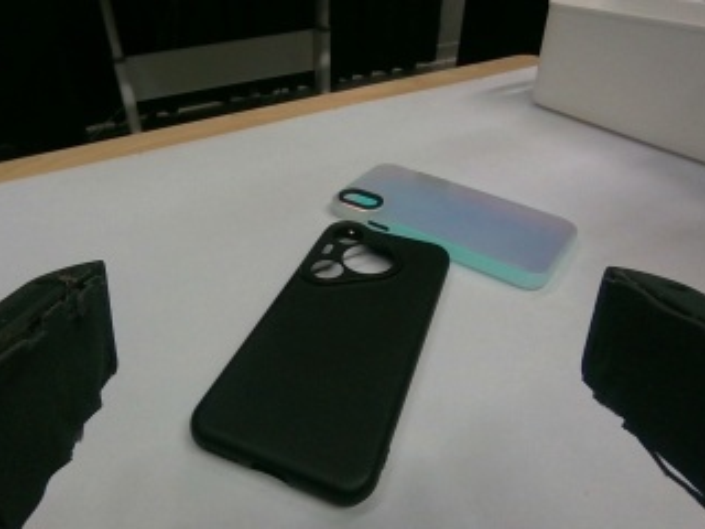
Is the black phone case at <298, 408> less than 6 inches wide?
Yes.
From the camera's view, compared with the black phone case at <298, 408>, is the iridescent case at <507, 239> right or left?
Right.
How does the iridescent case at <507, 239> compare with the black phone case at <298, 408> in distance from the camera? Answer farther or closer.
Farther.
